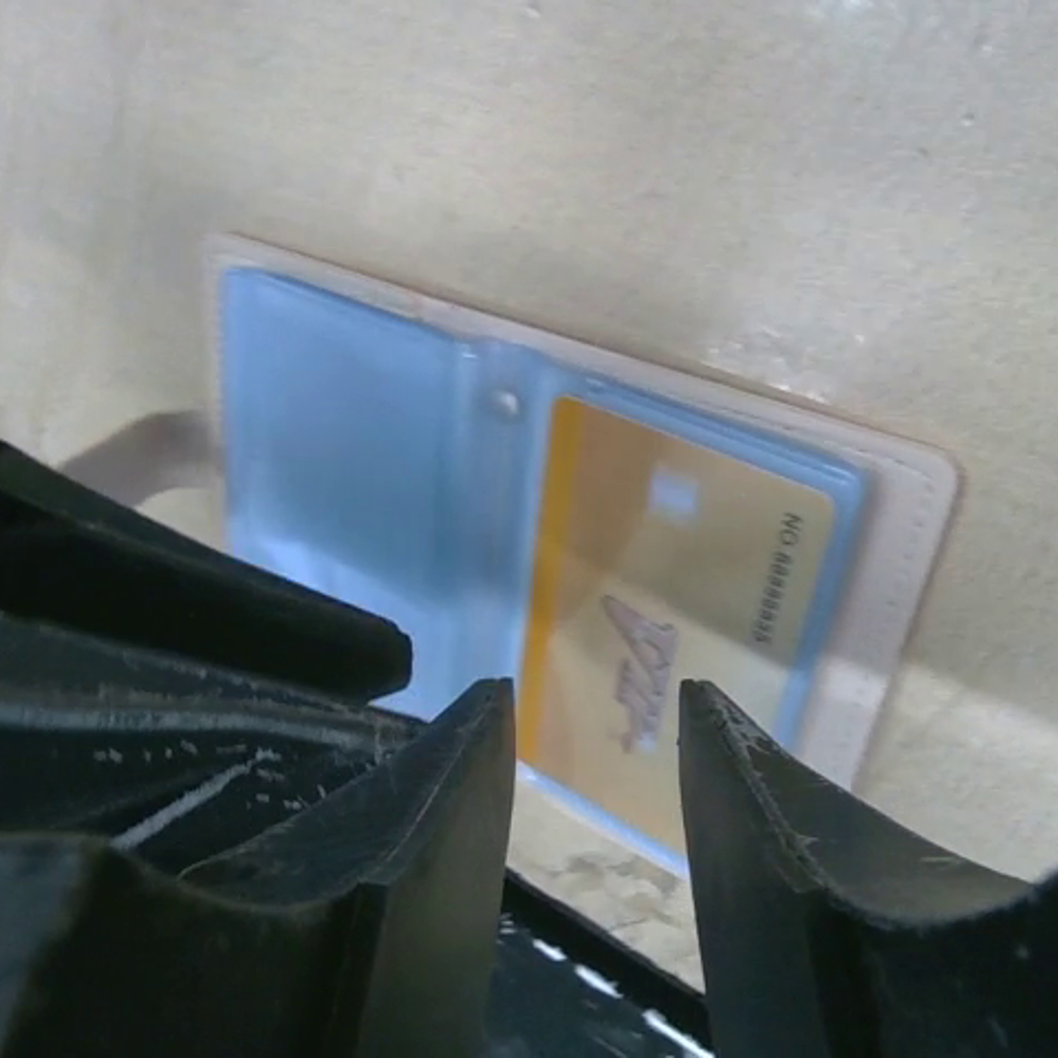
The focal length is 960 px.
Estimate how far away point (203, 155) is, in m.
0.197
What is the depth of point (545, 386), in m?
0.174
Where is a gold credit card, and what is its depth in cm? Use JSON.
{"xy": [679, 549], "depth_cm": 17.5}
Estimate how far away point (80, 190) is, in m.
0.220
